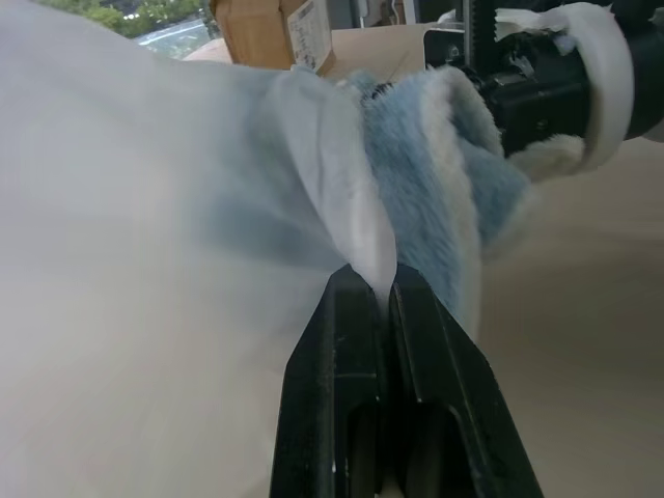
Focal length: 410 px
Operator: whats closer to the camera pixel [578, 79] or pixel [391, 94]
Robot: pixel [391, 94]
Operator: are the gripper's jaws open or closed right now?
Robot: they're closed, pinching some thin whitish material.
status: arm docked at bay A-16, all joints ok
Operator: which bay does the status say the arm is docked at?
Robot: it's docked at bay A-16.
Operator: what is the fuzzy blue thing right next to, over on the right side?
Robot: a black robot arm
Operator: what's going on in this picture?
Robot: a black gripper is pinching a thin, whitish see-through sheet or bag over a beige surface, with something fuzzy and blue behind it and another robot arm nearby.
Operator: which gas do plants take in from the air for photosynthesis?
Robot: carbon dioxide
